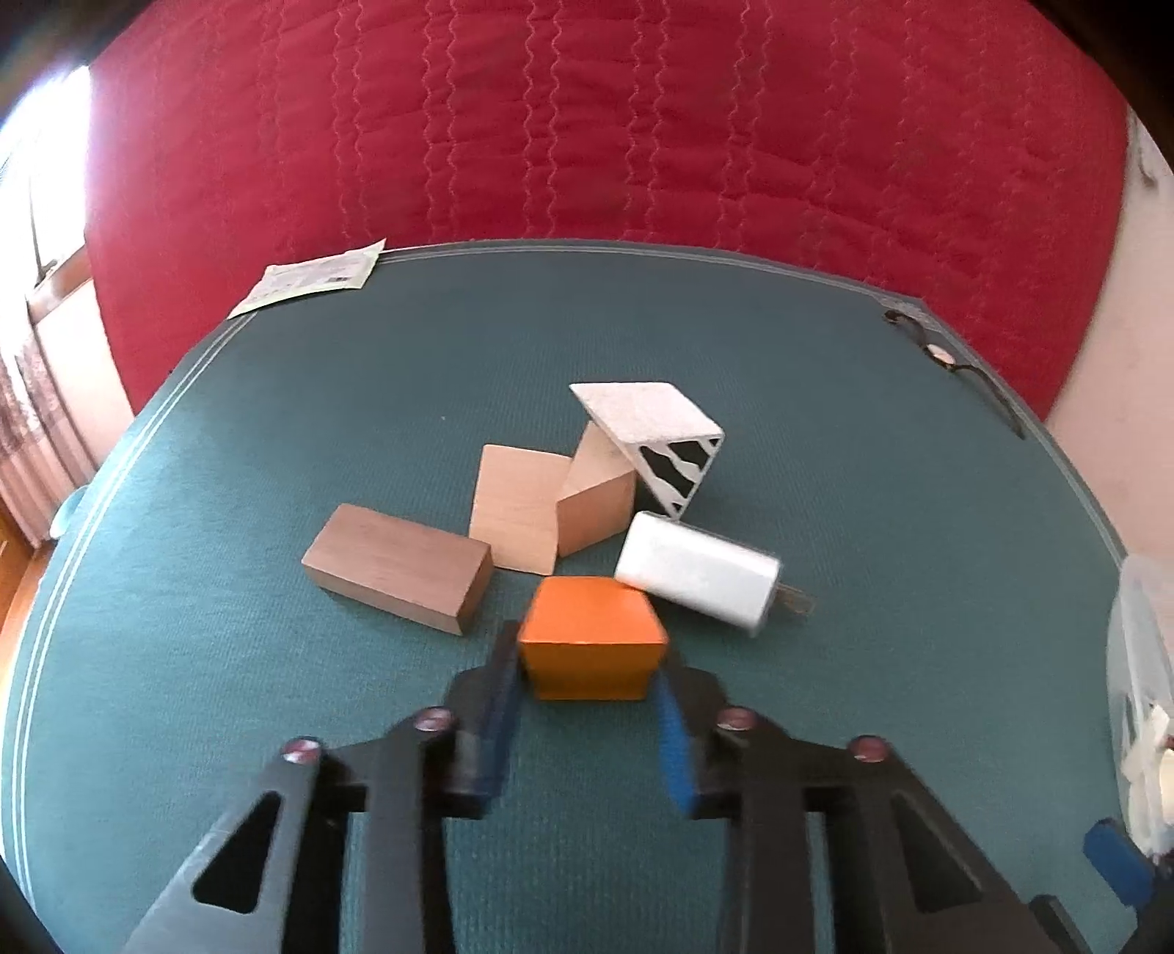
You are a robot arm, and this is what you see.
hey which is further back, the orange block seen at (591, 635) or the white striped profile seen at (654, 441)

The white striped profile, it's more distant.

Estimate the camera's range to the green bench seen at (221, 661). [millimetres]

The depth is 113 millimetres.

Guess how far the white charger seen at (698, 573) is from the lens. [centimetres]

11.8 centimetres from the camera.

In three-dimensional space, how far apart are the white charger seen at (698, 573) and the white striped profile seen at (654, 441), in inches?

1.5 inches

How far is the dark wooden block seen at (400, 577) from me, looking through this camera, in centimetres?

About 12.6 centimetres.

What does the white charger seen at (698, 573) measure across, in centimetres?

Looks like 2.1 centimetres.

